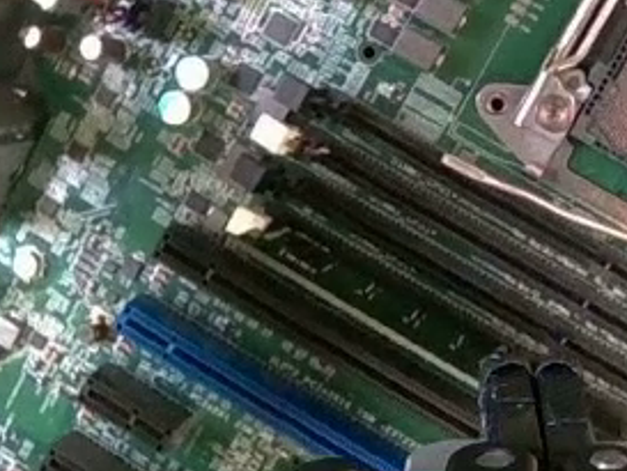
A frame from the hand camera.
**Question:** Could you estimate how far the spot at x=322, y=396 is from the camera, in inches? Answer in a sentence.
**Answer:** The spot at x=322, y=396 has a depth from the camera of 9 in.

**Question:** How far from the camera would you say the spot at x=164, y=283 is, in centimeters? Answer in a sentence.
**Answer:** The camera sees the spot at x=164, y=283 at a depth of 23 cm.

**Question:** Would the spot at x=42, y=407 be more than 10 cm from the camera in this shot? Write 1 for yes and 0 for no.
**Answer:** 1

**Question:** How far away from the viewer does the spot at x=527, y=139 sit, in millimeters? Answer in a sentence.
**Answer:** In this image, the depth of the spot at x=527, y=139 is roughly 202 mm.

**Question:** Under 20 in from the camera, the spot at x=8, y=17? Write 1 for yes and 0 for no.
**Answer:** 1

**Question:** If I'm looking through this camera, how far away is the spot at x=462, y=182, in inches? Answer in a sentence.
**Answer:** The spot at x=462, y=182 has a depth from the camera of 8 in.

